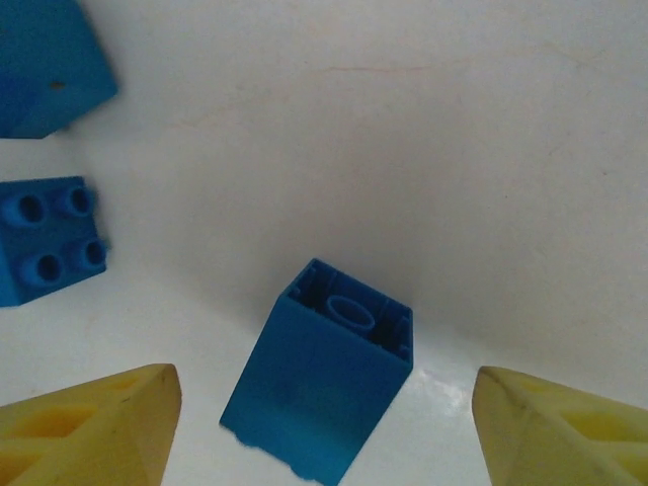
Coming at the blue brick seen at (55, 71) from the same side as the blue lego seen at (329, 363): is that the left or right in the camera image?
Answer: right
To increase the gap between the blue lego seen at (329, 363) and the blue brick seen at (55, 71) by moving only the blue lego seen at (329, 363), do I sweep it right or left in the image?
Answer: right
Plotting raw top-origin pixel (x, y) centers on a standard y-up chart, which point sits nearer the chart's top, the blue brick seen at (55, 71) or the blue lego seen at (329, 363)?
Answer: the blue lego
